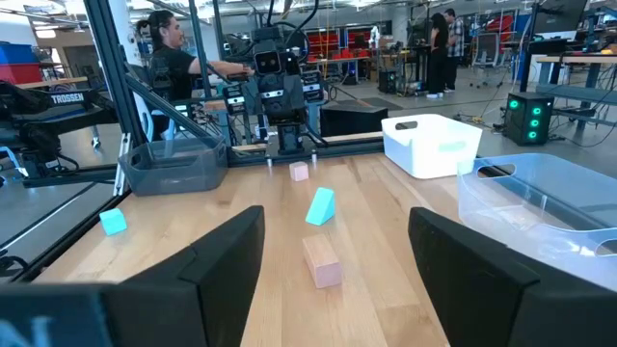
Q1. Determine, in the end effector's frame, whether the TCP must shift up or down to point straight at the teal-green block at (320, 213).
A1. down

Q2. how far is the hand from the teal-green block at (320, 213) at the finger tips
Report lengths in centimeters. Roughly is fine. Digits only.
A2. 38

